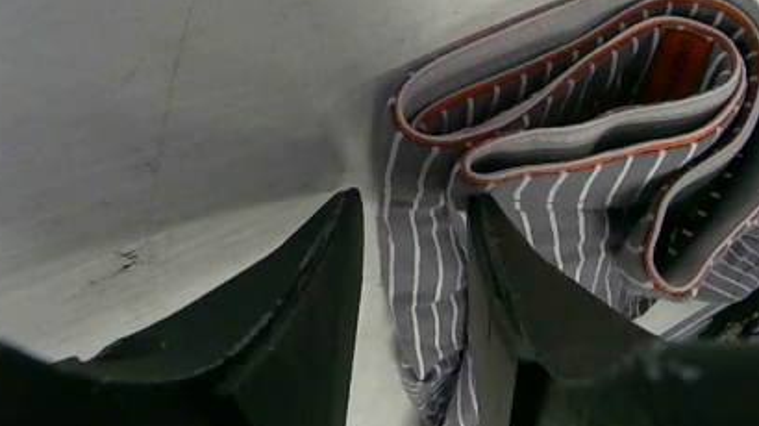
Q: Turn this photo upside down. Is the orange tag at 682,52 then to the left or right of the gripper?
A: left
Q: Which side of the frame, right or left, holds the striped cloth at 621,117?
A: right
